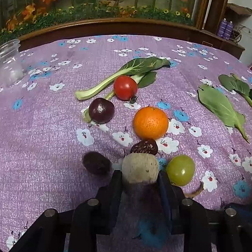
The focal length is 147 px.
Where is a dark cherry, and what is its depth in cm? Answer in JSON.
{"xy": [100, 110], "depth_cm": 15.3}
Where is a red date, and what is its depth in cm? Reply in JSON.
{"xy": [144, 146], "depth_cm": 13.3}
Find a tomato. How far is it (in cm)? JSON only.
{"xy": [125, 87], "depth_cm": 17.6}
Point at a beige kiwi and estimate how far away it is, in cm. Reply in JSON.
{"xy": [140, 168], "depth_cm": 10.7}
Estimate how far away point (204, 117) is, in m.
0.186
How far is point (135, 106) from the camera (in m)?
0.185
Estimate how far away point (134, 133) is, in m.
0.158
